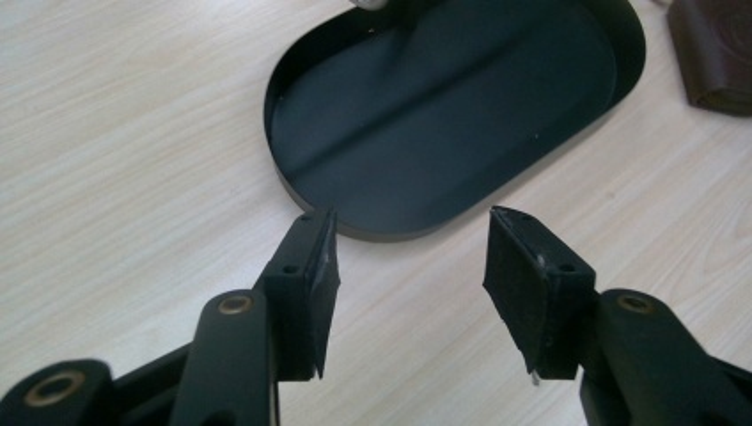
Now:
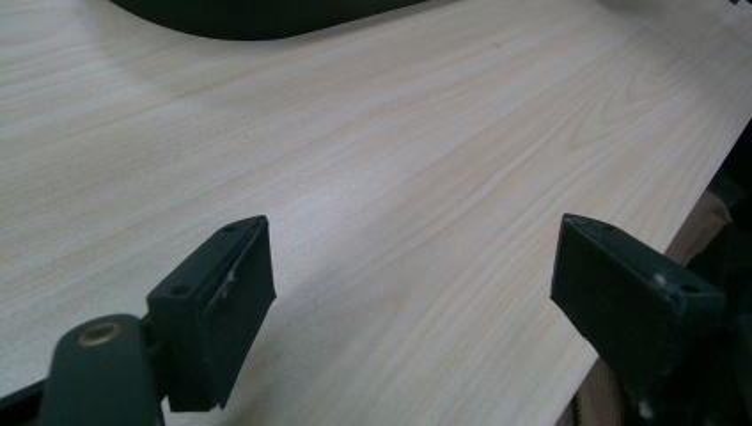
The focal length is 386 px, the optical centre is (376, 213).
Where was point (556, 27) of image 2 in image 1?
[671, 155]
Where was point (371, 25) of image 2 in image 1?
[501, 199]
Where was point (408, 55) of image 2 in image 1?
hidden
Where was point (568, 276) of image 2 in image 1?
on the gripper
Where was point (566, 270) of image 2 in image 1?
on the gripper
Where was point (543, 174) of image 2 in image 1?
hidden
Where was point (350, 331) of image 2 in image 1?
out of view
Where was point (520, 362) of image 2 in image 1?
out of view
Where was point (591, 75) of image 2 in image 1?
[701, 213]
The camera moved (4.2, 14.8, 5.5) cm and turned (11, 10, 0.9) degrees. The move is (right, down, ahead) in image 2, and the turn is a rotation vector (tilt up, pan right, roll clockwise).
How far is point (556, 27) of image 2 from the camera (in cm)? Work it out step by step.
Match in image 1: (671, 155)
Lens distortion: small
With the camera's turn undone = (671, 155) rotated by (-11, -10, -0.9) degrees = (573, 228)
Shift in y = 228 - 27 = 201 px
Pixels from centre = 228 - 213 = 15 px
Depth = (focal length * move down - pixels from centre * move ahead) / shift = (386 * 14.8 - 15 * 5.5) / 201 = (5712.8 - 82.5) / 201 = 5630.3 / 201 = 28.0 cm
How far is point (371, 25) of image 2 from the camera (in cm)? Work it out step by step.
Match in image 1: (501, 199)
Lens distortion: small
With the camera's turn undone = (501, 199) rotated by (-11, -10, -0.9) degrees = (431, 271)
Shift in y = 271 - 25 = 246 px
Pixels from centre = 271 - 213 = 58 px
Depth = (focal length * move down - pixels from centre * move ahead) / shift = (386 * 14.8 - 58 * 5.5) / 246 = (5712.8 - 319) / 246 = 5393.8 / 246 = 21.9 cm
